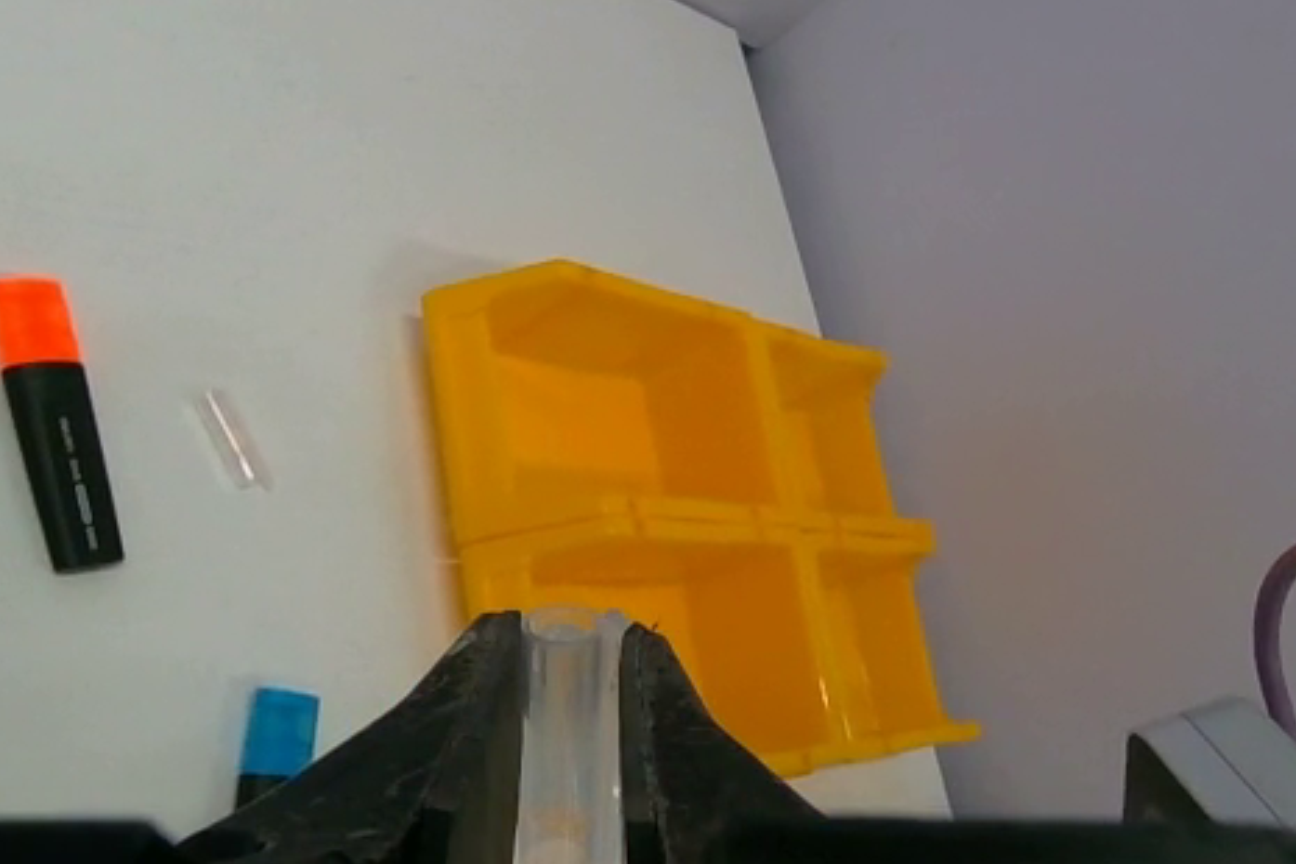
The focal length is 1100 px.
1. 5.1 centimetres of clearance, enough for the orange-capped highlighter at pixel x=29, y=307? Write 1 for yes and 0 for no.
1
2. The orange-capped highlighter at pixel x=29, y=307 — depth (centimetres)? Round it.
around 38 centimetres
